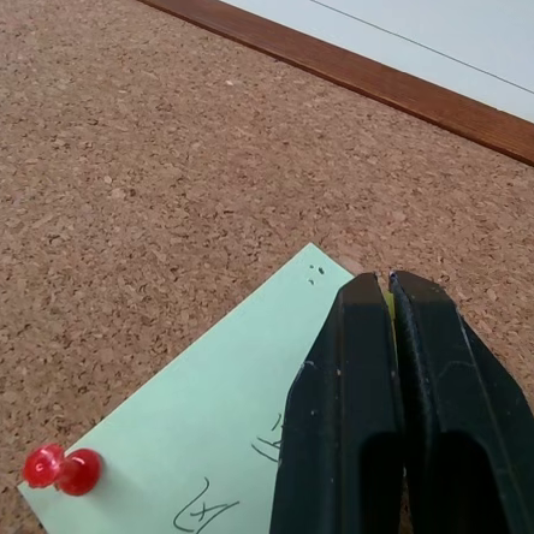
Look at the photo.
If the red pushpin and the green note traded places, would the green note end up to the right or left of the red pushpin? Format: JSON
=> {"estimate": "left"}
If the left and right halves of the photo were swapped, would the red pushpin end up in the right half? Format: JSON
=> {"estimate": "yes"}
